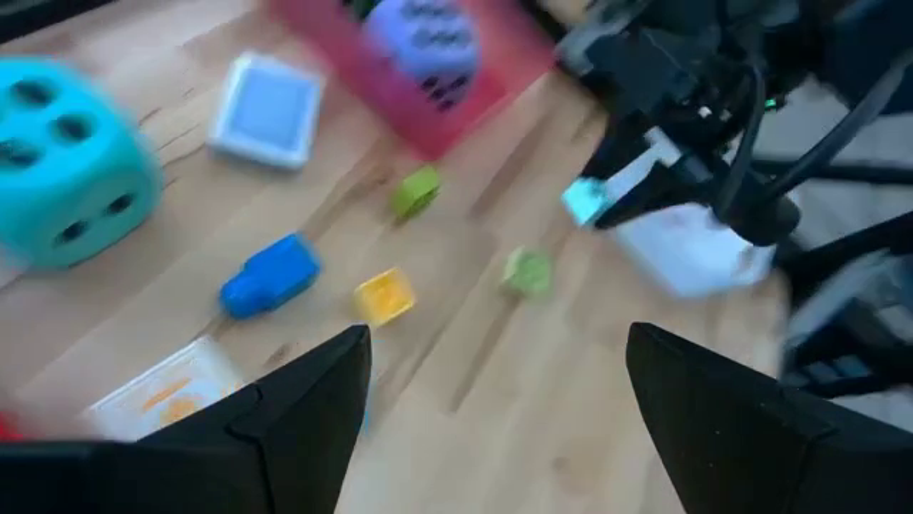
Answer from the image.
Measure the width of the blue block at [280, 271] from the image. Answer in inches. 1.4 inches
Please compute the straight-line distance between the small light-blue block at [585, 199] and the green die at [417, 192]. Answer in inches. 5.2 inches
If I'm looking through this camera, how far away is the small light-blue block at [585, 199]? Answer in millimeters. 356 millimeters
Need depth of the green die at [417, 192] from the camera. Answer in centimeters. 37.3 centimeters
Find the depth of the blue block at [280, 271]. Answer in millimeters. 300 millimeters
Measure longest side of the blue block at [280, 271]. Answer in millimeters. 64 millimeters
